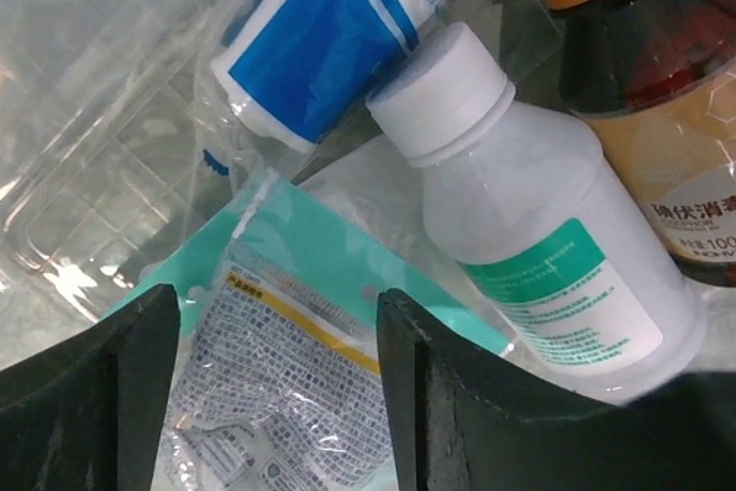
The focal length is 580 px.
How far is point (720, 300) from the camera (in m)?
0.189
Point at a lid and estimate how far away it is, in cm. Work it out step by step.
Pixel: (453, 82)
Edges: (389, 136), (487, 51)
Span in the image = √((487 − 389)² + (136 − 51)²) = 130 px
Actual span ≈ 2.9 cm
Distance from the camera = focal length × actual span / span in the image = 580 × 2.9 / 130 = 12.9 cm
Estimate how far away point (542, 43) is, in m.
0.153
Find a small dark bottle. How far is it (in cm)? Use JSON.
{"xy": [657, 12], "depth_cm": 11.8}
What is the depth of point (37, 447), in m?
0.071
